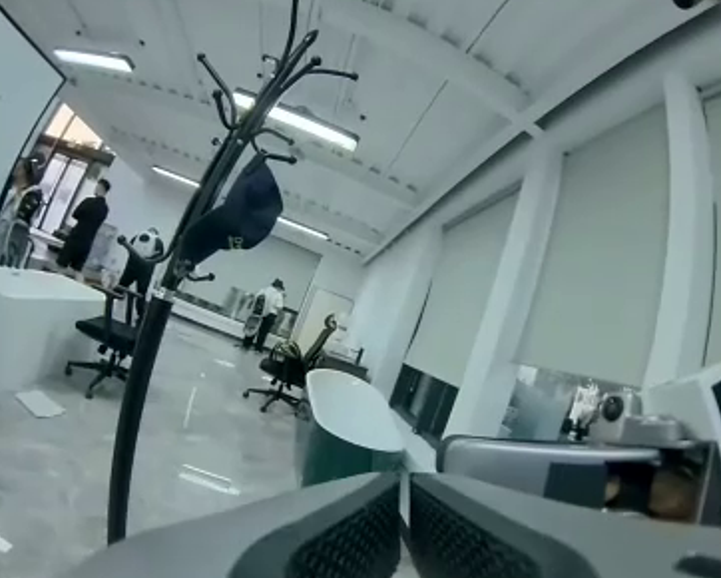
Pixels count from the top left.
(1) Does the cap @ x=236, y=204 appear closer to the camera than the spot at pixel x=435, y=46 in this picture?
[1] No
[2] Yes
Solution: [2] Yes
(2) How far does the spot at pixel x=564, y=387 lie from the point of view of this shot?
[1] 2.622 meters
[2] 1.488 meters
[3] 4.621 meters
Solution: [2] 1.488 meters
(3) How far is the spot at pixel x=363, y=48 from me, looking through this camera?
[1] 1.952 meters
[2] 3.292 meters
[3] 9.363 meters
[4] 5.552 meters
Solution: [1] 1.952 meters
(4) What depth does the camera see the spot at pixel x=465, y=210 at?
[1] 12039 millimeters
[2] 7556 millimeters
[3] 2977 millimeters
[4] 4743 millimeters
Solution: [3] 2977 millimeters
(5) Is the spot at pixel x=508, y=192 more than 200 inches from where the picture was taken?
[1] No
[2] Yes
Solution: [1] No
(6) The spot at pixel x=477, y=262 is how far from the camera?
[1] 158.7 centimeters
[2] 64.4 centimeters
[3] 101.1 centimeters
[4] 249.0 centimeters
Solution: [4] 249.0 centimeters
